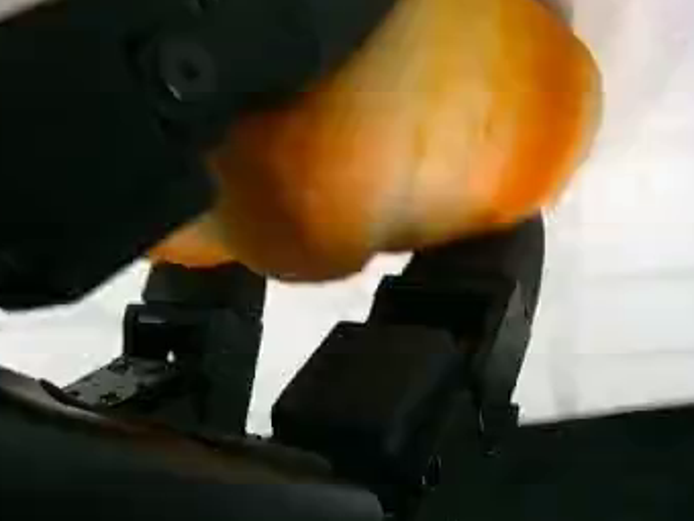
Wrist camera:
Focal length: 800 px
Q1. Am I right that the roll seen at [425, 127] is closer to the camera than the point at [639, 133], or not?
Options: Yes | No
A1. Yes

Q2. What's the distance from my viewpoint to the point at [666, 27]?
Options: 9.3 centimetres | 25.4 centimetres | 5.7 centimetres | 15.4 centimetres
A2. 15.4 centimetres

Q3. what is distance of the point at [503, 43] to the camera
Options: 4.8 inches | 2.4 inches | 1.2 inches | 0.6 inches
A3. 4.8 inches

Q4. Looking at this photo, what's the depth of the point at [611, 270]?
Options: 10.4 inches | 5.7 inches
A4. 10.4 inches

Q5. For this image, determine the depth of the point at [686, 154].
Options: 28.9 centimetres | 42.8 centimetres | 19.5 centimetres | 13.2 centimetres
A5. 19.5 centimetres

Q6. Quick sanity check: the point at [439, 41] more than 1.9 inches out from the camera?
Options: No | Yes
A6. Yes

